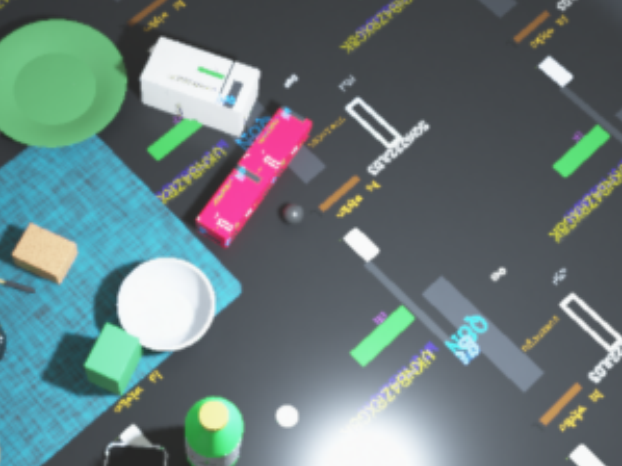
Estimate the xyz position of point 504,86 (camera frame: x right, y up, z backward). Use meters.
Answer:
(0.262, 0.199, -1.599)

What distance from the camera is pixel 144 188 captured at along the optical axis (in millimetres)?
1494

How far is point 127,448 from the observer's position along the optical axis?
4.446ft

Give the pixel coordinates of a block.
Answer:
(113, 358)

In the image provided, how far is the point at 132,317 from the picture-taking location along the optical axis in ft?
4.619

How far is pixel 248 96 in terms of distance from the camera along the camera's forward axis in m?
1.490

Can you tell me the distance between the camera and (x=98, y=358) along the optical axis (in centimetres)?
133.1

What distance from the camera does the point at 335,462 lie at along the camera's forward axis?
4.527 ft

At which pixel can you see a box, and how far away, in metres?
[200,86], 1.482 metres

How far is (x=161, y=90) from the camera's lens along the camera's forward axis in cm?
149.2

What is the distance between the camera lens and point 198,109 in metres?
1.504
